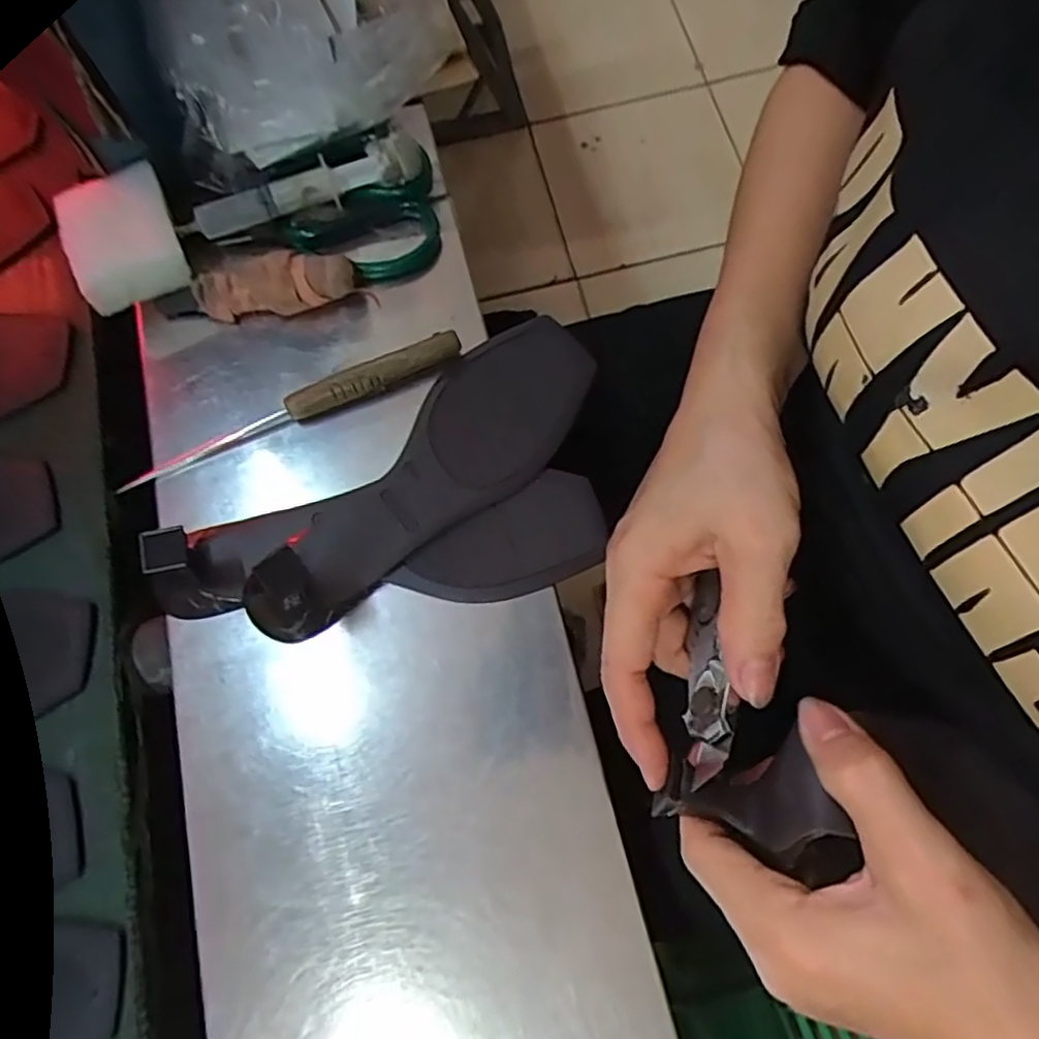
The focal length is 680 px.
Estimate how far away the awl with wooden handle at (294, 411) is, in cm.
37.1
